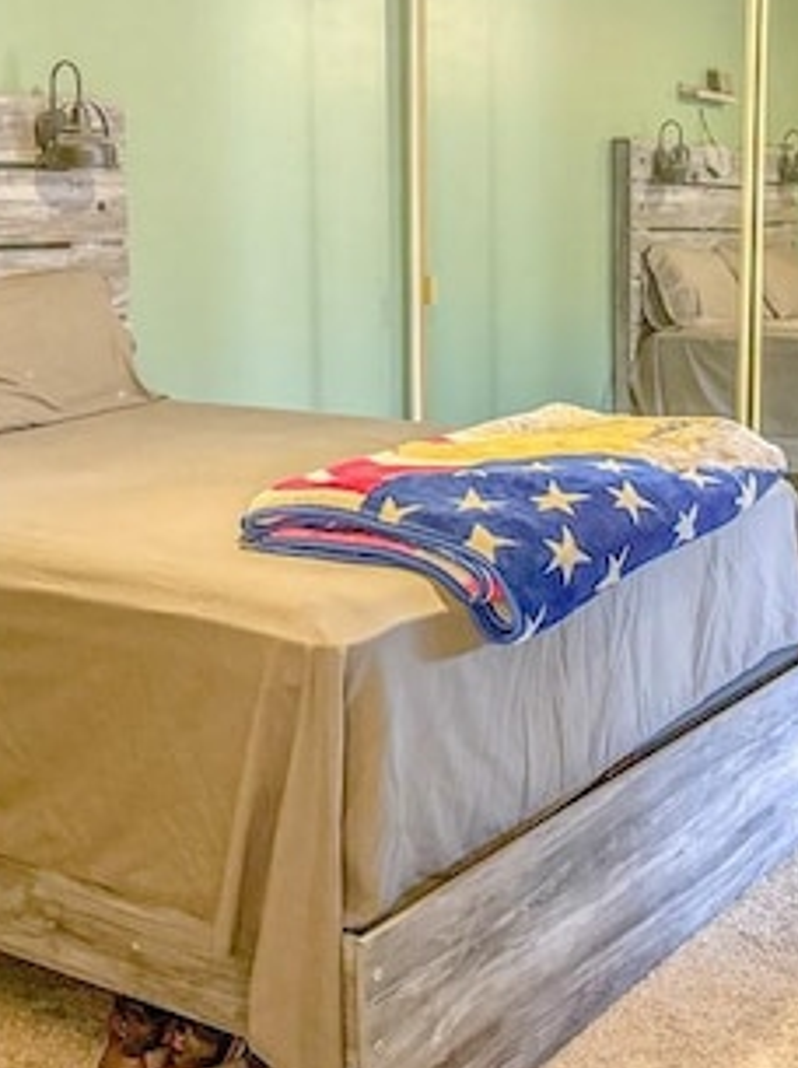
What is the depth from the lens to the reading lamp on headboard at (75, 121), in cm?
381.6
